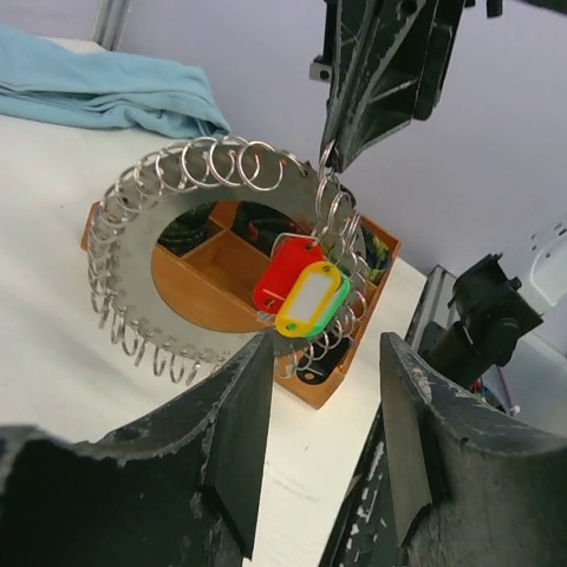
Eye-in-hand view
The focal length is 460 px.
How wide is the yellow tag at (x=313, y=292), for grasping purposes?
roughly 1.9 centimetres
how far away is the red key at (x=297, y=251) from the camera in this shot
roughly 22.6 centimetres
